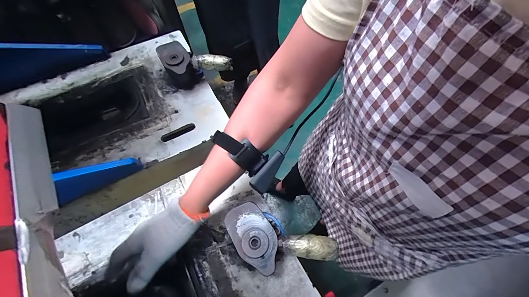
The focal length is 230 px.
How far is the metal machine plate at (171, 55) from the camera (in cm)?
54.7
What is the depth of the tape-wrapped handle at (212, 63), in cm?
54.2
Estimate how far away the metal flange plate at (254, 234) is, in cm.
36.2
